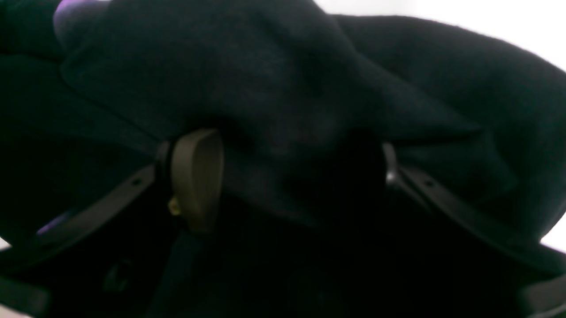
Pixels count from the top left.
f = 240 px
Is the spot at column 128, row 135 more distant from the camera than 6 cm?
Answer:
yes
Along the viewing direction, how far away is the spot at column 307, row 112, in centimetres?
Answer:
10.5
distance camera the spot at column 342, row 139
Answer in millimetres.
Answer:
105
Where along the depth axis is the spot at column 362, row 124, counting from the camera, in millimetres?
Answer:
101
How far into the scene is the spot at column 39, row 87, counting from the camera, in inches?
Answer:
4.8
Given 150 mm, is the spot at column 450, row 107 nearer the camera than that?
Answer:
yes
